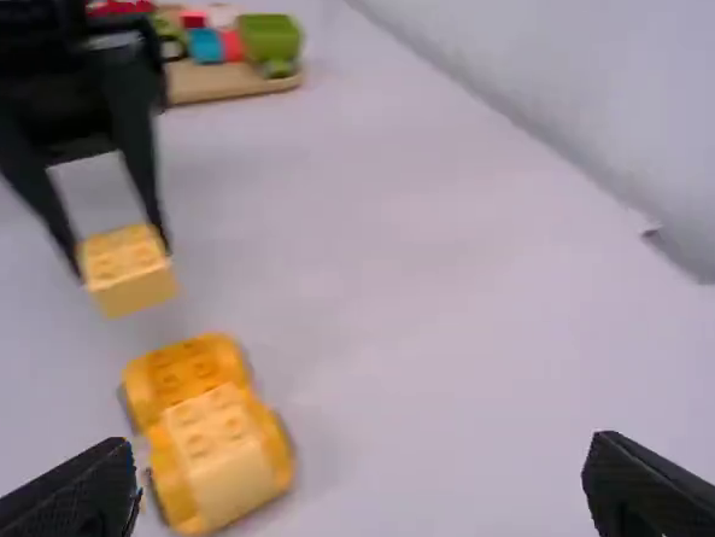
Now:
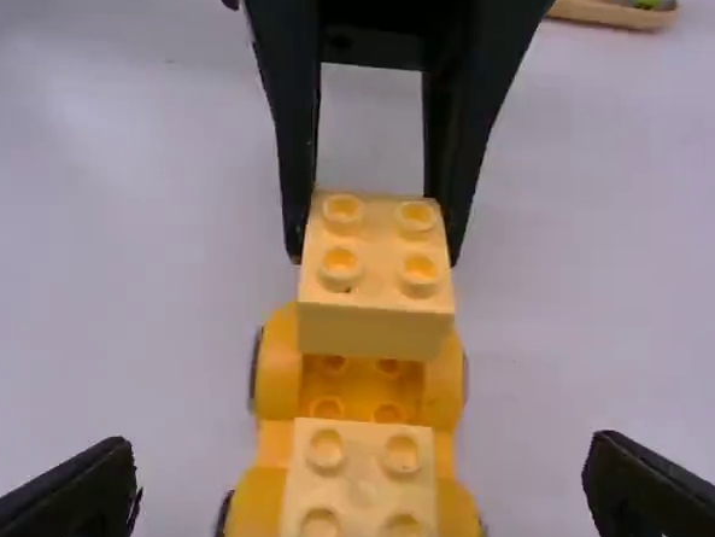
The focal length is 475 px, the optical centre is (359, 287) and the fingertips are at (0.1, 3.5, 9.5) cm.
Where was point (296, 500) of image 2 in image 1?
[179, 439]
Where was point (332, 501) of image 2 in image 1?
[196, 431]
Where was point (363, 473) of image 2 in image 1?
[206, 415]
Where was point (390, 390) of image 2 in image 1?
[206, 381]
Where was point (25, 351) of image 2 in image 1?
out of view
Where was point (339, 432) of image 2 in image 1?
[186, 405]
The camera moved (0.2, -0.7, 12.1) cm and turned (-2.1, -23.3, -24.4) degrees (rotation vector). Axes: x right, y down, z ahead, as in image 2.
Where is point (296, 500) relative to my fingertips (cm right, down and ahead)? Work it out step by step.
Same point in image 1: (179, 439)
Lens distortion: small
Corrected for the turn = (179, 439) rotated by (2.1, 23.3, 24.4) degrees = (337, 367)
Shift in y = 367 - 500 = -133 px
Pixels from centre = 367 - 287 = 80 px
Depth = (focal length · move down - pixels from centre · move ahead) / shift = (475 · (-0.7) - 80 · 12.1) / (-133) = (-332.5 - 968) / (-133) = -1300.5 / (-133) = 9.8 cm
Right of the camera = (x - centre x) · depth / focal length = (296 - 359) · 9.8 / 475 = -1.3 cm
Down from the camera = (y - centre y) · depth / focal length = (500 - 287) · 9.8 / 475 = 4.4 cm
Offset = (right, down, depth) - fingertips = (-1.3, 4.4, 9.8) - (0.1, 3.5, 9.5) = (-1.4, 0.9, 0.3) cm
Between the fingers? yes
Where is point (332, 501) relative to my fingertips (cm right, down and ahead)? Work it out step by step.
Same point in image 1: (196, 431)
Lens distortion: small
Corrected for the turn = (196, 431) rotated by (2.1, 23.3, 24.4) degrees = (353, 368)
Shift in y = 368 - 501 = -133 px
Pixels from centre = 368 - 287 = 81 px
Depth = (focal length · move down - pixels from centre · move ahead) / shift = (475 · (-0.7) - 81 · 12.1) / (-133) = (-332.5 - 980.1) / (-133) = -1312.6 / (-133) = 9.9 cm
Right of the camera = (x - centre x) · depth / focal length = (332 - 359) · 9.9 / 475 = -0.6 cm
Down from the camera = (y - centre y) · depth / focal length = (501 - 287) · 9.9 / 475 = 4.5 cm
Offset = (right, down, depth) - fingertips = (-0.6, 4.5, 9.9) - (0.1, 3.5, 9.5) = (-0.7, 1.0, 0.4) cm
Between the fingers? maybe
